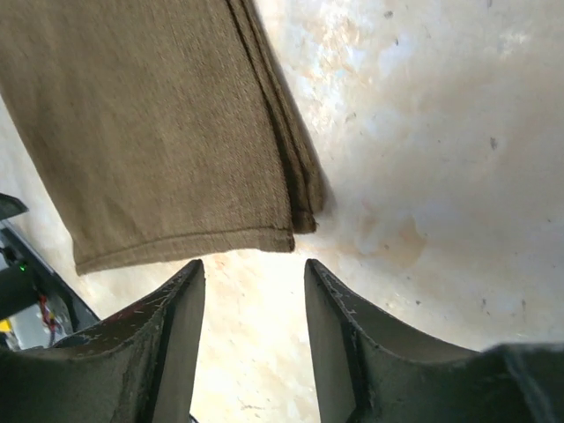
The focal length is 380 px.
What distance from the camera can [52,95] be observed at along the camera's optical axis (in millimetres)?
258

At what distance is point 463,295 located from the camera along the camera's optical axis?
13.4cm

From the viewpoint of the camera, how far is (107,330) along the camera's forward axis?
0.254ft

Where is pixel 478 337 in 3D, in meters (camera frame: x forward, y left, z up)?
(0.137, -0.069, -0.044)

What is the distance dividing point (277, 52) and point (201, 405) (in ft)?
0.976

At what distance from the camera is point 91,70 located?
8.69 inches

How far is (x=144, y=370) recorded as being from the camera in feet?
0.213

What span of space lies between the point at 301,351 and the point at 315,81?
138 millimetres

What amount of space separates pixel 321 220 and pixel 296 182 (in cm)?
2.0

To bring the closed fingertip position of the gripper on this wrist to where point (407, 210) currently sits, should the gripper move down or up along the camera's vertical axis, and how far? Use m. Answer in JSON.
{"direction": "up", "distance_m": 0.022}

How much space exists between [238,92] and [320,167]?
4.7cm

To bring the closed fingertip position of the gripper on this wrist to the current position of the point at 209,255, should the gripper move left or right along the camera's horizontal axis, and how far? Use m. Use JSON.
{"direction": "left", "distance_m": 0.033}

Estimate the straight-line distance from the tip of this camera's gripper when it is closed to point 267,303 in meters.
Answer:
0.065

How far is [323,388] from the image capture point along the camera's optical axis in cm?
9.8

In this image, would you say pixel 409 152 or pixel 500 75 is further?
pixel 409 152

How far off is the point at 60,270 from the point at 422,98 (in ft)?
1.525

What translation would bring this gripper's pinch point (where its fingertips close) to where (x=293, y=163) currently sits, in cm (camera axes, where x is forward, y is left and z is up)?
(0.6, -1.5, 4.1)

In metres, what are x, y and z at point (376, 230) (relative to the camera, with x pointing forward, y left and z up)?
(0.147, -0.036, -0.007)

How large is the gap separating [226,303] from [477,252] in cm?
15.3

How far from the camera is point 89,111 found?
0.240 meters

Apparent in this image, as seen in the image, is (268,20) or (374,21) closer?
(374,21)

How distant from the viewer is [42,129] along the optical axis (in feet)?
0.916

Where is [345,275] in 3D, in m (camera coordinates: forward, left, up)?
(0.164, -0.027, -0.027)

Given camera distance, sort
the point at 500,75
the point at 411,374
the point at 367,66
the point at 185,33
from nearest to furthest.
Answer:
the point at 411,374
the point at 500,75
the point at 367,66
the point at 185,33

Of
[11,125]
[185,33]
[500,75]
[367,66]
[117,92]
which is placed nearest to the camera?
[500,75]

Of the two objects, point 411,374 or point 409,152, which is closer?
point 411,374

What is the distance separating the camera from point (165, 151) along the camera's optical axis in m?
0.207
